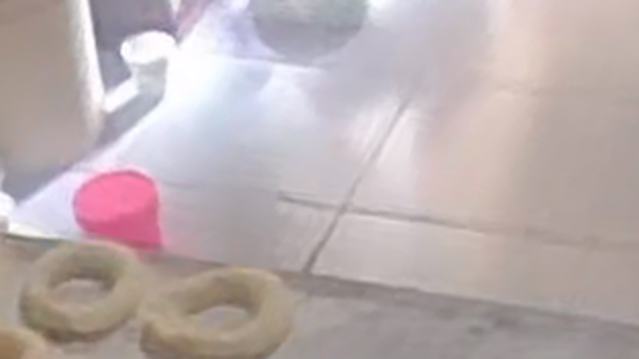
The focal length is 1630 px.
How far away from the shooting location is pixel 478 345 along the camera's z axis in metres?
0.758

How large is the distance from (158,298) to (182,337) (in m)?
0.034

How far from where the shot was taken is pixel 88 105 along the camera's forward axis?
2700 mm

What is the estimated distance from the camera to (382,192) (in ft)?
9.340

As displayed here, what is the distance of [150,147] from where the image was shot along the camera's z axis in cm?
281.8

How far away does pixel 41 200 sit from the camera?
8.844 feet

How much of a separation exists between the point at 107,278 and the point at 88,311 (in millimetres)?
25

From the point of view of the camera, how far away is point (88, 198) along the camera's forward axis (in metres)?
2.450

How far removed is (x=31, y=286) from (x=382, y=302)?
178 millimetres

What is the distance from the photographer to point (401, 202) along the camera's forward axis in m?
2.831

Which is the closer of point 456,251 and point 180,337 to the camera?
point 180,337

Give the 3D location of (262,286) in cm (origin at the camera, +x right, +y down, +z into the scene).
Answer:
(-2.8, 5.3, 79.9)

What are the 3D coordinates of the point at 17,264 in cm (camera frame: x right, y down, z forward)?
(-15.4, 4.3, 83.8)

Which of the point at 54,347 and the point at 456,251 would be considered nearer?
the point at 54,347

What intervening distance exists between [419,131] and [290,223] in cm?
29.6

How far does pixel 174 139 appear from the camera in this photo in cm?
283.2

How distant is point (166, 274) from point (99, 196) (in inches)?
64.51

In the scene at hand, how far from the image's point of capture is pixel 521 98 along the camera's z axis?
2.838 meters

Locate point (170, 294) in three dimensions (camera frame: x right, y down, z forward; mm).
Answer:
(-74, 57, 811)
